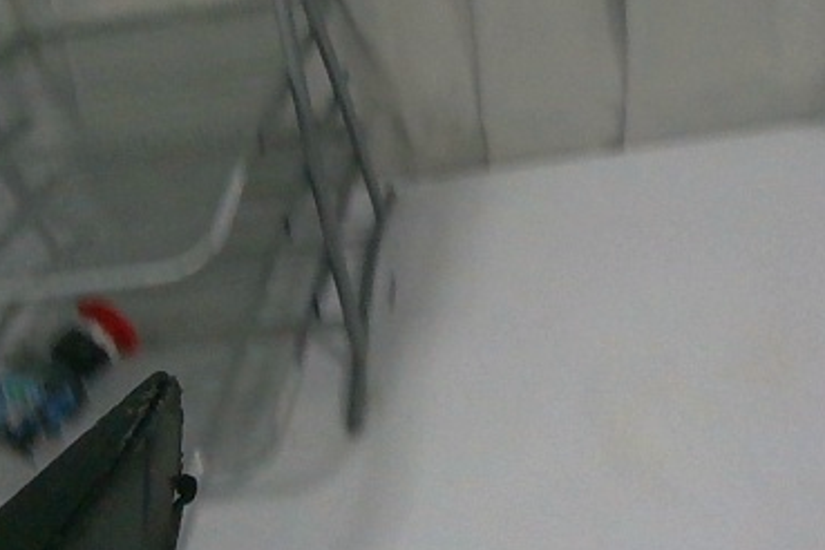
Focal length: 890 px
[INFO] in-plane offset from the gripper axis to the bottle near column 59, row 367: Left 0.193 m, down 0.228 m.
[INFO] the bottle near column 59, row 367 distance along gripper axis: 0.251 m.
